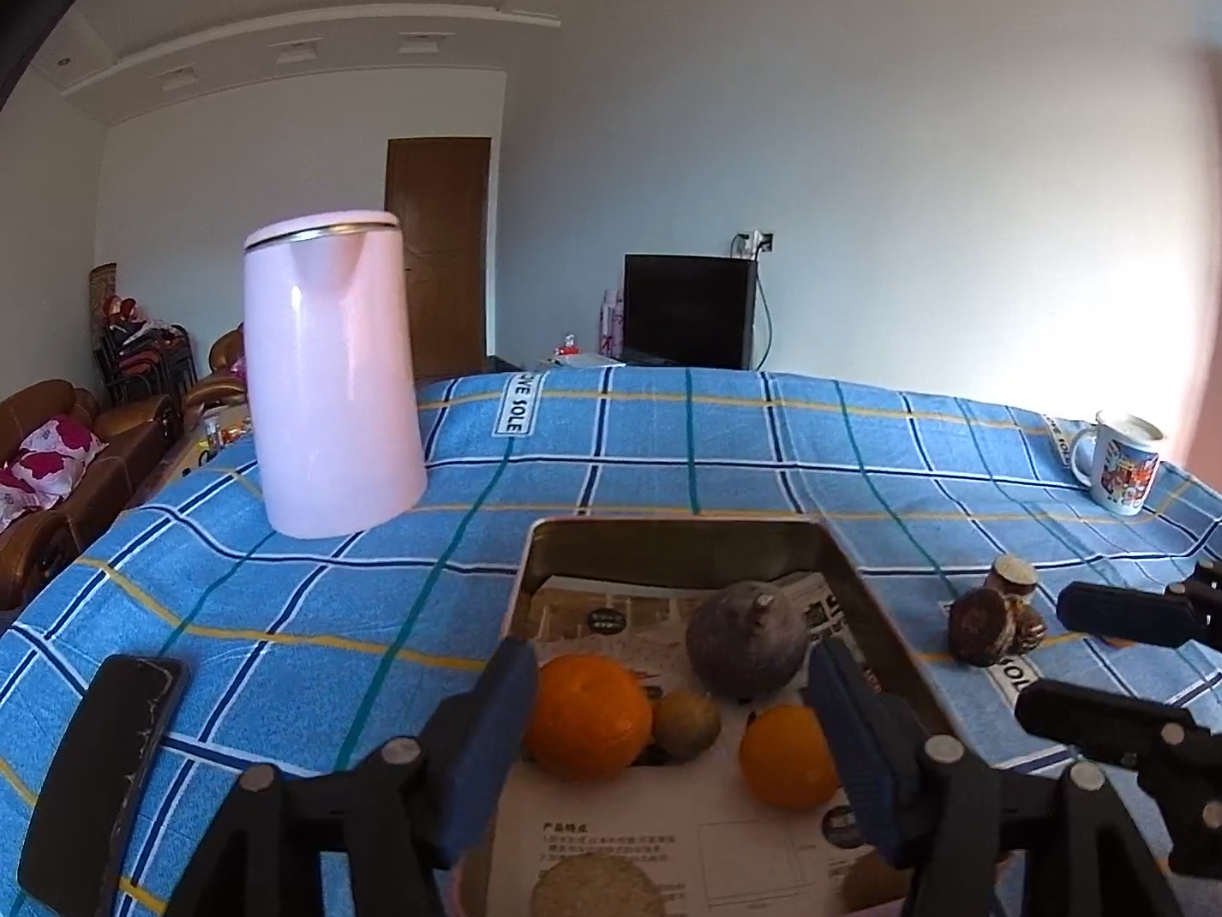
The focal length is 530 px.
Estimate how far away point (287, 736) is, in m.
0.16
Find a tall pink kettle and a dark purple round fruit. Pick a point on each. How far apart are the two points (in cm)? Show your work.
Tall pink kettle: pixel (331, 373), depth ≈ 27.6 cm
Dark purple round fruit: pixel (748, 638), depth ≈ 19.1 cm
Offset across the image ≈ 28.1 cm
Depth offset = 27.6 − 19.1 = 8.5 cm
Total distance = √(offset across the image² + depth offset²) = √(28.1² + 8.5²) = 29.4 cm
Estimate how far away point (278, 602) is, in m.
0.23
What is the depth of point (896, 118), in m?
1.11
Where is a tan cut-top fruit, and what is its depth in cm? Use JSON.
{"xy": [598, 897], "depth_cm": 10.3}
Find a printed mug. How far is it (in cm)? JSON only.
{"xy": [1115, 463], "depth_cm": 41.7}
